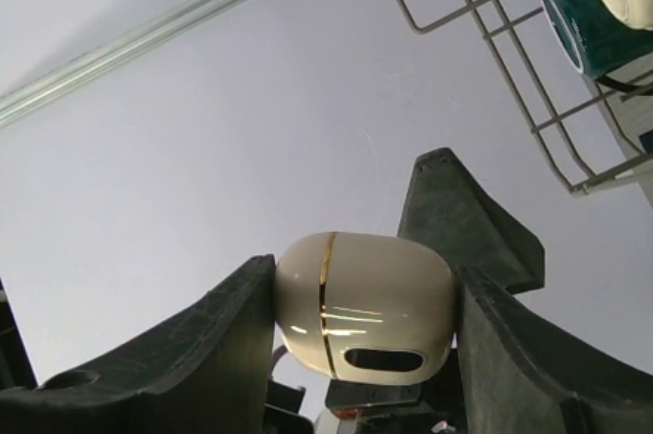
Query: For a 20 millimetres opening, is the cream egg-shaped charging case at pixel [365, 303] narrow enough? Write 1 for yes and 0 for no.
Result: 0
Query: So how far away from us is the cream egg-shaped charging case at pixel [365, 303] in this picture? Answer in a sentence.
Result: Judging by eye, the cream egg-shaped charging case at pixel [365, 303] is 130 millimetres from the camera.
